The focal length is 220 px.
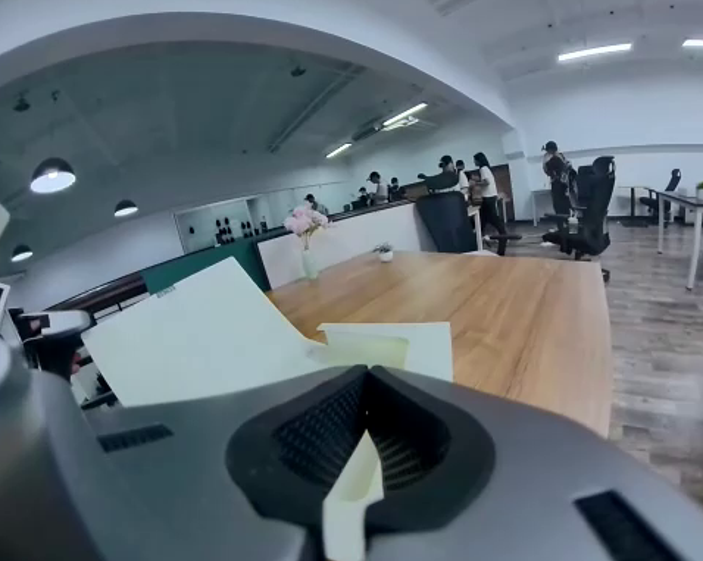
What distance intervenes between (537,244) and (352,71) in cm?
392.6

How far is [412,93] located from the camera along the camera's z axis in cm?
357.2

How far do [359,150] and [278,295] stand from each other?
6237 millimetres

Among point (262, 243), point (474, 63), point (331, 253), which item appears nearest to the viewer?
point (262, 243)

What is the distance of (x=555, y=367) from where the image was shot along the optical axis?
237 mm

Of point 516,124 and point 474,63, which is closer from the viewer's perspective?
point 474,63

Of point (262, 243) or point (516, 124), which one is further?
point (516, 124)

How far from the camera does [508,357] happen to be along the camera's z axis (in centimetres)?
29.0

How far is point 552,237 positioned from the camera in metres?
1.54

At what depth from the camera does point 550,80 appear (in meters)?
2.13

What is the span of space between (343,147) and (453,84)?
4654 millimetres

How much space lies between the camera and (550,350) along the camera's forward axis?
266 millimetres

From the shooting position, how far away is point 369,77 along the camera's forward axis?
9.529 ft

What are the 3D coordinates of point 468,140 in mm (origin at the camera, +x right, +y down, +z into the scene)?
(2585, -3116, 3958)

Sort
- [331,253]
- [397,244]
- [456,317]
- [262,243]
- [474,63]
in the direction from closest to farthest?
[456,317] < [262,243] < [331,253] < [397,244] < [474,63]

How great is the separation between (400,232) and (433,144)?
15.328 ft

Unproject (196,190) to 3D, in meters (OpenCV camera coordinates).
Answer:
(-3.994, -2.184, 4.806)

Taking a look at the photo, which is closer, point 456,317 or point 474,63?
point 456,317

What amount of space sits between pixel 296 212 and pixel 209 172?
5.97 meters

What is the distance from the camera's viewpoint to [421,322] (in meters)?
0.45

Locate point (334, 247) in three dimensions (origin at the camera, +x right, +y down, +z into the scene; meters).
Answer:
(-0.081, -0.155, 1.035)

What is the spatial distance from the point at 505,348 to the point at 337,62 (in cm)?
403.6

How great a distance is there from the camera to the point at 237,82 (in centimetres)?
251.1
